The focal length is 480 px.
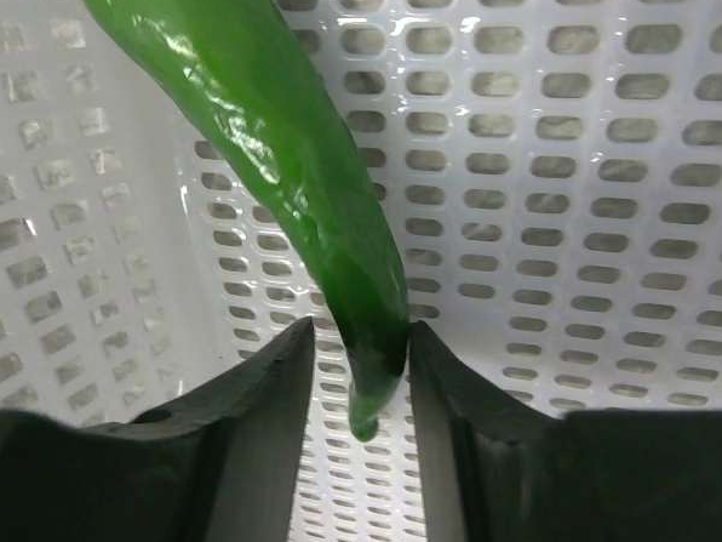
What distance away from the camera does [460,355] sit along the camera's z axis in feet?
0.494

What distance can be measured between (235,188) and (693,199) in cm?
12.2

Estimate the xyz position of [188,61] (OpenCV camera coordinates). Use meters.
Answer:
(-0.034, -0.042, 0.095)

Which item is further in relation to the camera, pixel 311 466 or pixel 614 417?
pixel 311 466

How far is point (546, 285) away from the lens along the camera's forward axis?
131 millimetres

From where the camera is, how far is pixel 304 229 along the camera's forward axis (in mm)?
110

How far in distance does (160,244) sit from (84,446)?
11.9cm

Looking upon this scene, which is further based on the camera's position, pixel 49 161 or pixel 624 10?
pixel 49 161

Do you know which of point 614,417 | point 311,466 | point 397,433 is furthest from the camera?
point 311,466

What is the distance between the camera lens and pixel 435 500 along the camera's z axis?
0.274 ft

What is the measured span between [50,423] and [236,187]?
11.3 cm

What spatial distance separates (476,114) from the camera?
115 millimetres

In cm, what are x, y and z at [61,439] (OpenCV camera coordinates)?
(-2.4, 1.4, 3.9)

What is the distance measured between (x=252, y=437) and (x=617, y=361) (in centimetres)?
10.8

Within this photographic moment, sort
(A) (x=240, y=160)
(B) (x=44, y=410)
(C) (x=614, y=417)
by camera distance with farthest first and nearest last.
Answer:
(B) (x=44, y=410), (A) (x=240, y=160), (C) (x=614, y=417)

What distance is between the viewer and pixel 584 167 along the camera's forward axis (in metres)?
0.113

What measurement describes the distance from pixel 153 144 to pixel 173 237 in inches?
1.16

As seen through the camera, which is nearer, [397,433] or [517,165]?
[517,165]

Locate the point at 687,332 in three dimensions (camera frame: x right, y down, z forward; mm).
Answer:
(89, 17, 126)

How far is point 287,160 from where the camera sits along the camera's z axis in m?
0.103

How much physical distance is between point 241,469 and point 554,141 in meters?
0.098

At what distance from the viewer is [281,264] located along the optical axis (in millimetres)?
153

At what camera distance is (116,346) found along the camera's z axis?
147 mm
